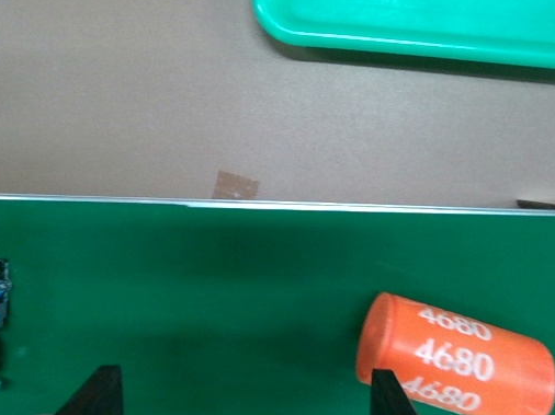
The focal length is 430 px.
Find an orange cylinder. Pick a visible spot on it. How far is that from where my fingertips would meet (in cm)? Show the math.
Where the fingertips would meet: pixel (250, 379), depth ≈ 16.4 cm
Orange cylinder: pixel (456, 362), depth ≈ 18.7 cm
Forward = object depth - fingertip depth = 18.7 - 16.4 = 2.3 cm
Right of the fingertips ≈ 9.0 cm
Down from the fingertips ≈ 0.2 cm
Straight-line distance = sqrt(forward^2 + right^2 + down^2) = sqrt(2.3^2 + 9.0^2 + 0.2^2) = 9.3 cm
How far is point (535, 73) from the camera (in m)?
0.270
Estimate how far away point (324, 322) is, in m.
0.228
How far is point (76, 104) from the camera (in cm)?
29.3
